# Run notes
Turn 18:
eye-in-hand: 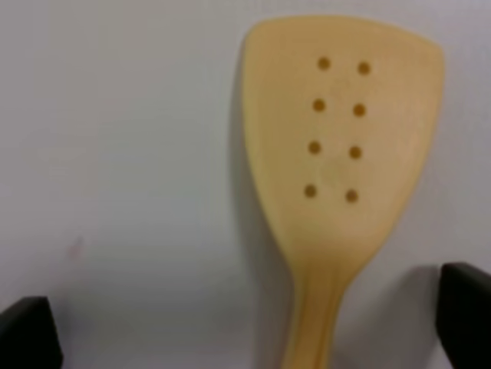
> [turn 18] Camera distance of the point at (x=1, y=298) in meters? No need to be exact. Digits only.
0.14
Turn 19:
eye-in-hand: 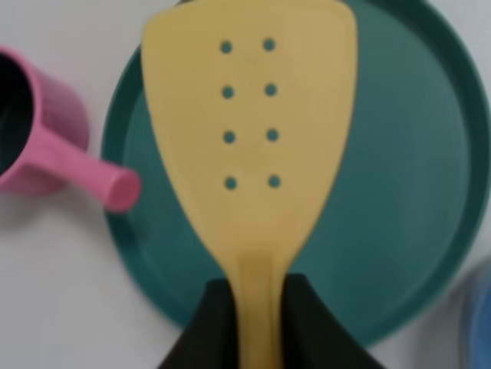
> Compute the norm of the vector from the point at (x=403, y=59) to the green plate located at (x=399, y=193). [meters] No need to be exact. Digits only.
0.08
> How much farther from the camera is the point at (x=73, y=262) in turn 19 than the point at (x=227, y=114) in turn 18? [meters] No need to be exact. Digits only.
0.20
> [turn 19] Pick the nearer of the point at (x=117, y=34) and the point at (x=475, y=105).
point at (x=475, y=105)
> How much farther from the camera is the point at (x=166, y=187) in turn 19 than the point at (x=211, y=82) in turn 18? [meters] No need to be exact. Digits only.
0.18
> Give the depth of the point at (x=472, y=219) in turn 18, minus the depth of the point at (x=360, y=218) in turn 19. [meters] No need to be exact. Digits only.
-0.15
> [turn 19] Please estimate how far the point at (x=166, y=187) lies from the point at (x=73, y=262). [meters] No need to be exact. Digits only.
0.09
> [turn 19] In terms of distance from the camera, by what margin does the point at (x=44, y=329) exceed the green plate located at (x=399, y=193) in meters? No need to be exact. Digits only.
0.06
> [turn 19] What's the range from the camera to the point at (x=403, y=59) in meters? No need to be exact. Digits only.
0.29
